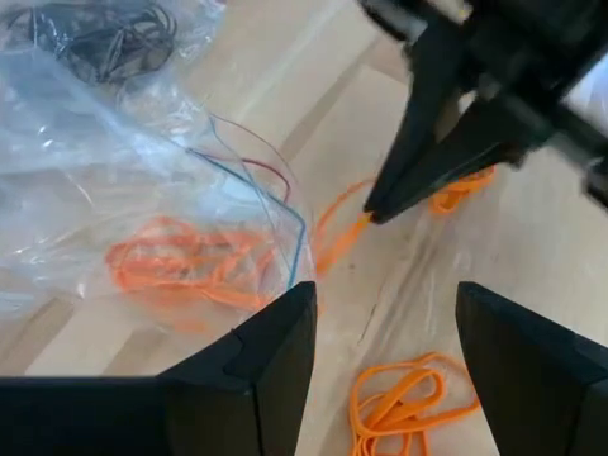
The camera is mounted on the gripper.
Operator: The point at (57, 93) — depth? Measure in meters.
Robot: 0.260 meters, roughly.
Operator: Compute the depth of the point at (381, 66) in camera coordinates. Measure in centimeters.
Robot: Roughly 31.2 centimeters.
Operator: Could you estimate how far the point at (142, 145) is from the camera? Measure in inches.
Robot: Roughly 9.7 inches.
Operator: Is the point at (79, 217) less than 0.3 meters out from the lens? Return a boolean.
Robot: True
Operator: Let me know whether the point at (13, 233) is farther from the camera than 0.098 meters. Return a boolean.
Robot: True
